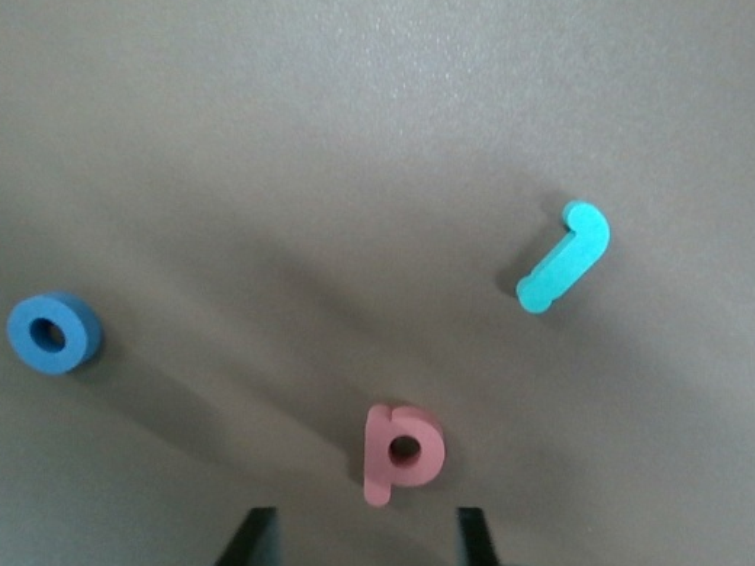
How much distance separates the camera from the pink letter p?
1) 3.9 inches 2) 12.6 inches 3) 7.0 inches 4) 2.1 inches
3
